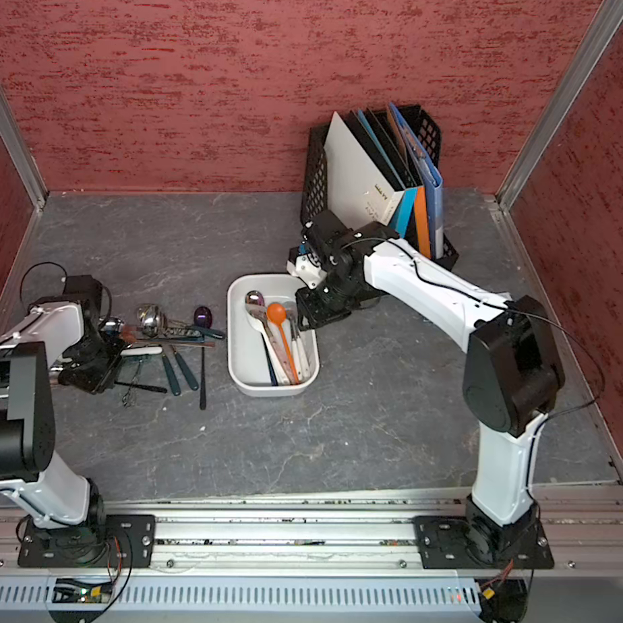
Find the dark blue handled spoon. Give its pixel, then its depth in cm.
(254, 299), 101.4 cm
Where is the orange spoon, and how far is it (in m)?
(276, 313), 0.995 m
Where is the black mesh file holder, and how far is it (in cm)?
(427, 123), 101.5 cm
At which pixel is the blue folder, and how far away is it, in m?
(434, 183), 0.845 m
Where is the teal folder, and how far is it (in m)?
(404, 197), 0.826 m
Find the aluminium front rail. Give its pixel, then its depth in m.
(605, 541), 0.773 m
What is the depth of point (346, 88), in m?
1.03
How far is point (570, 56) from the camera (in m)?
0.97
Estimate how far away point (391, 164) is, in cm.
85.8
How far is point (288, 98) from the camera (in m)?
1.05
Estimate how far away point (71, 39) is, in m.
0.94
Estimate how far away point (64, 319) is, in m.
0.64
